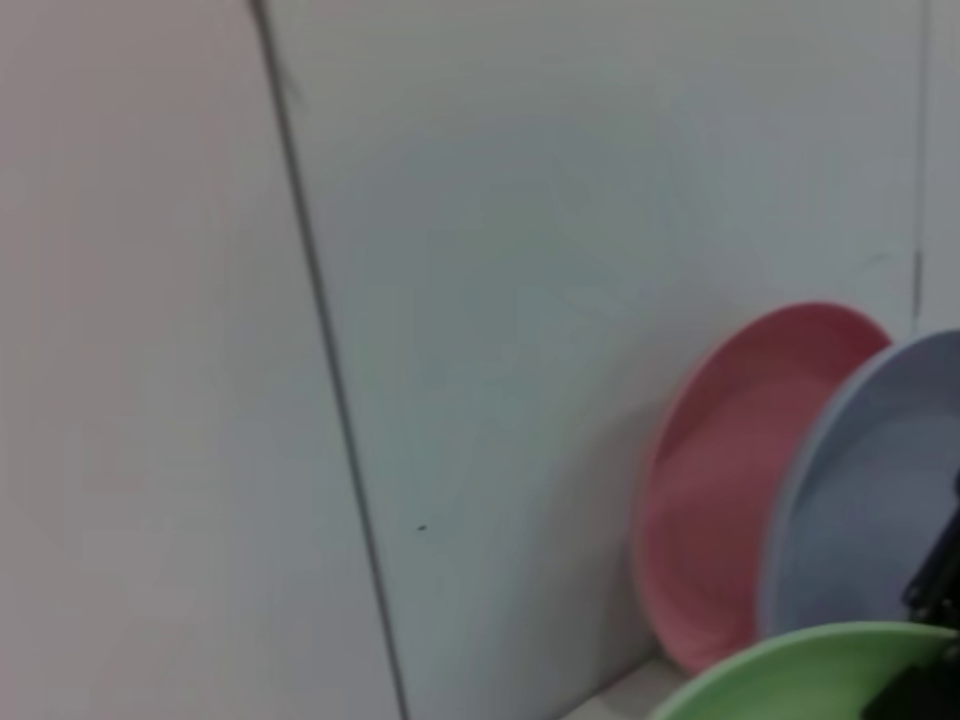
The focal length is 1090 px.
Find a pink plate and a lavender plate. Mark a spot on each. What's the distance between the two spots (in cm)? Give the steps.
Pink plate: pixel (747, 486), depth ≈ 55.4 cm
Lavender plate: pixel (900, 486), depth ≈ 52.1 cm
Offset across the image ≈ 6.5 cm
Depth offset = 55.4 - 52.1 = 3.3 cm
Total distance = √(offset across the image² + depth offset²) = √(6.5² + 3.3²) = 7.3 cm
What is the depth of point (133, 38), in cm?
35.2
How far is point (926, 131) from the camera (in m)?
0.66
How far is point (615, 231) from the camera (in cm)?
51.2
